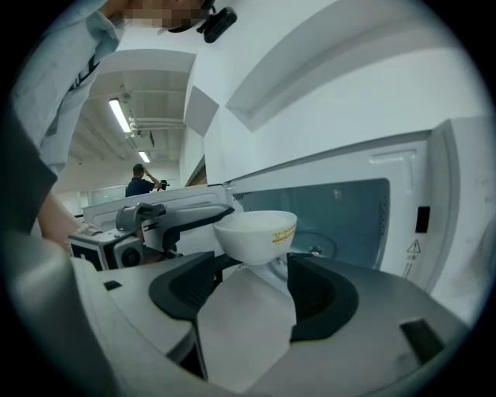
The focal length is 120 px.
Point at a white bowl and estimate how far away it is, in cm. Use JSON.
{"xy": [256, 237], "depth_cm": 9.4}
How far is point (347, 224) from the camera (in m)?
0.276
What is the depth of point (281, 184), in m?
0.153
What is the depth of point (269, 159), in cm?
54.0
